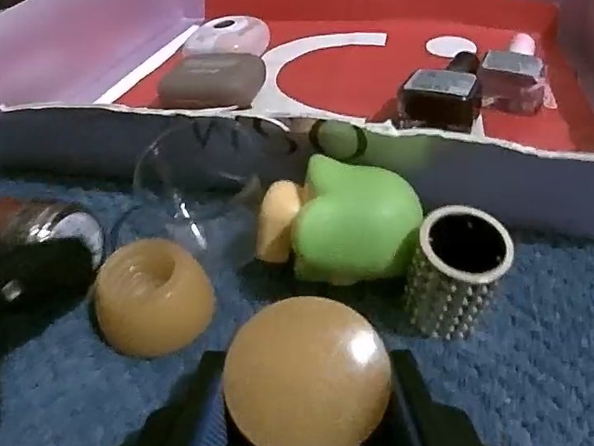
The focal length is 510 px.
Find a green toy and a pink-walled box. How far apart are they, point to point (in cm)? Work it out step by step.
Green toy: pixel (351, 221), depth ~ 13.3 cm
Pink-walled box: pixel (49, 73), depth ~ 24.9 cm
Difference across the image ~ 18.0 cm
Depth difference = 24.9 - 13.3 = 11.6 cm
Straight-line distance = sqrt(difference across the image**2 + depth difference**2) = sqrt(18.0**2 + 11.6**2) = 21.4 cm
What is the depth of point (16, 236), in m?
0.147
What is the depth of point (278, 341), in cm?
10.9
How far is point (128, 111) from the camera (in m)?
0.164
